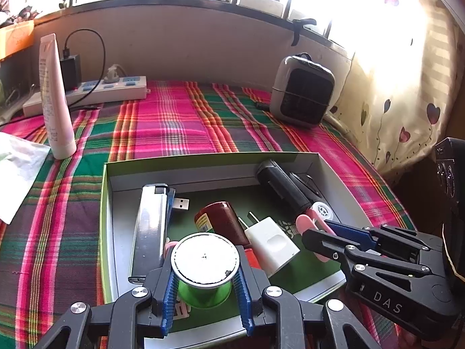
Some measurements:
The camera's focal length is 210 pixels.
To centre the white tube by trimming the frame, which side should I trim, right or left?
right
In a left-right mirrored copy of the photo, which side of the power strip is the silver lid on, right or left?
left
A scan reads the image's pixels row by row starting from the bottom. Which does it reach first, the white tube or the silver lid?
the silver lid
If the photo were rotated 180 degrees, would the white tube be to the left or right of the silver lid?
right
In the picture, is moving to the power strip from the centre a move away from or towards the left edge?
towards
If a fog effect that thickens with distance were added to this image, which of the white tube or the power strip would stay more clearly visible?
the white tube
